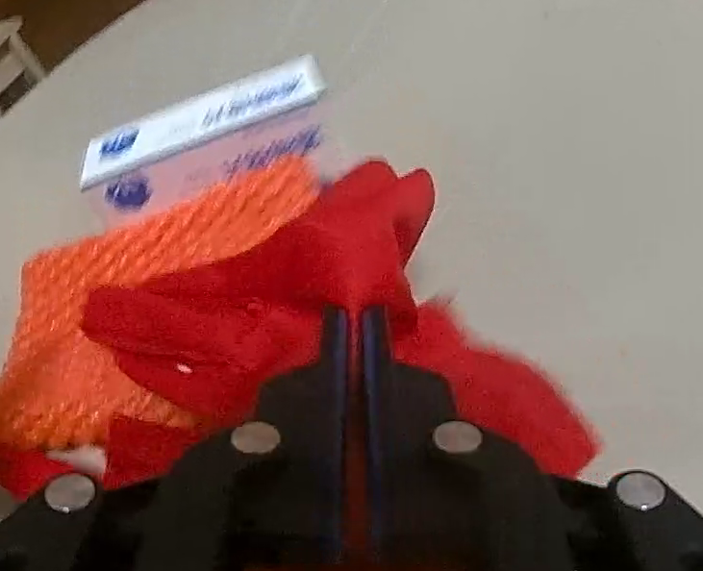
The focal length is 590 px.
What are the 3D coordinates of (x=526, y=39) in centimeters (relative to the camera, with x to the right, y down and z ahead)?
(9.7, -13.2, 29.4)

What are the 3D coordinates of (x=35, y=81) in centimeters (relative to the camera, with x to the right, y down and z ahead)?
(-103.9, -62.5, 163.9)

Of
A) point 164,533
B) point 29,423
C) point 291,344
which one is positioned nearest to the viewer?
point 164,533

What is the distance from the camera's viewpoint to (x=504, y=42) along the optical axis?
29.6cm

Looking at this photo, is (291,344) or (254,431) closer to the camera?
(254,431)

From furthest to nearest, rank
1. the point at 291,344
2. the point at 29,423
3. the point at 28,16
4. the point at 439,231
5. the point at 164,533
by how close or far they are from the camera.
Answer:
the point at 28,16
the point at 439,231
the point at 29,423
the point at 291,344
the point at 164,533

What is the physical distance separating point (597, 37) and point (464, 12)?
0.088 meters

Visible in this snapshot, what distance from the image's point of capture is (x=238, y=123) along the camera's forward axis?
0.206m

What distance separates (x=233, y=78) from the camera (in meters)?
0.341

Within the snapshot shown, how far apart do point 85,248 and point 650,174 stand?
0.230 metres

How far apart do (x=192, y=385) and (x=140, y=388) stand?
0.025m

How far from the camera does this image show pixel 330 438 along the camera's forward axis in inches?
3.43

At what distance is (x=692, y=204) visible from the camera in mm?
199

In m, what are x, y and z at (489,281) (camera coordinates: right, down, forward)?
(0.048, -0.001, 0.205)

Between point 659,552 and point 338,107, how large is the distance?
0.879 ft

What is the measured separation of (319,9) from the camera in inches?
14.75

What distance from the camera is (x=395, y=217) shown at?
0.549 ft

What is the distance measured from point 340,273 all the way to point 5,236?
0.818 ft

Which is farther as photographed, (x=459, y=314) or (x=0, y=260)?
(x=0, y=260)

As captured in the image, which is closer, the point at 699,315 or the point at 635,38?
the point at 699,315

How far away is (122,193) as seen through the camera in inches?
8.50

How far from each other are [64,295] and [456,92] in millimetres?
203

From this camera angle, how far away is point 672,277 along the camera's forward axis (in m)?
0.184
